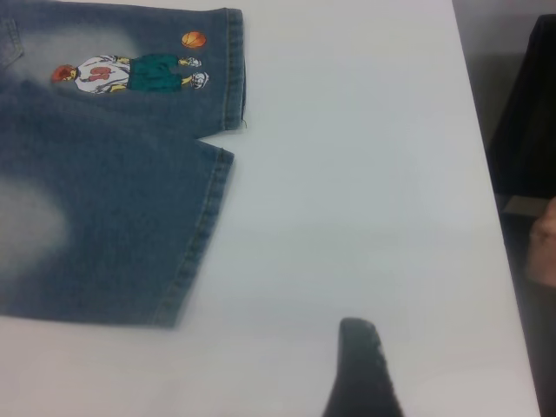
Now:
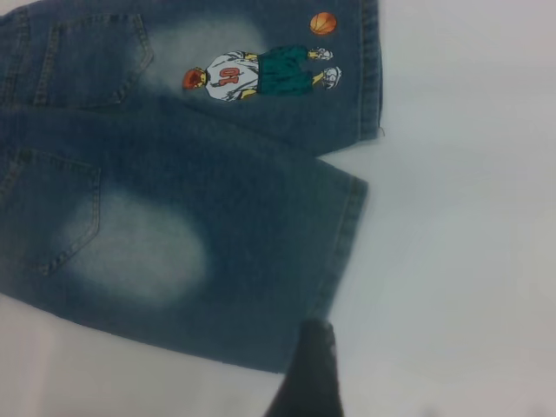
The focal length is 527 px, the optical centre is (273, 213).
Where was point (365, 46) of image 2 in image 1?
[231, 58]
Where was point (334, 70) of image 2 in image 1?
[202, 75]
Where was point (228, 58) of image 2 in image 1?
[101, 60]
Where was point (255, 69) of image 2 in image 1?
[127, 69]
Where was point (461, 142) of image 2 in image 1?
[312, 134]
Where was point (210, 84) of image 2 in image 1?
[80, 79]
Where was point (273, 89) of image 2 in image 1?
[143, 86]
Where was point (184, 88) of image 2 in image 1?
[52, 80]
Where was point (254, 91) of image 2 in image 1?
[123, 87]
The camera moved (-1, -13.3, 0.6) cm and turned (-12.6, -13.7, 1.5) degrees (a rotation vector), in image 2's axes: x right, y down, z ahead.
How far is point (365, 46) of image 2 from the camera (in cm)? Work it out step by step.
Same point in image 1: (231, 58)
Lens distortion: small
With the camera's turn undone = (231, 58) rotated by (12.6, 13.7, -1.5) degrees = (354, -82)
Shift in y = -82 - 46 = -128 px
Pixels from centre = -82 - 213 = -295 px
Depth = (focal length * move down - pixels from centre * move ahead) / shift = (527 * (-13.3) - (-295) * 0.6) / (-128) = (-7009.1 - (-177)) / (-128) = -6832.1 / (-128) = 53.4 cm
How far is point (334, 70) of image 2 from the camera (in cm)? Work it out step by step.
Same point in image 1: (202, 75)
Lens distortion: small
With the camera's turn undone = (202, 75) rotated by (12.6, 13.7, -1.5) degrees = (323, -58)
Shift in y = -58 - 70 = -128 px
Pixels from centre = -58 - 213 = -271 px
Depth = (focal length * move down - pixels from centre * move ahead) / shift = (527 * (-13.3) - (-271) * 0.6) / (-128) = (-7009.1 - (-162.6)) / (-128) = -6846.5 / (-128) = 53.5 cm
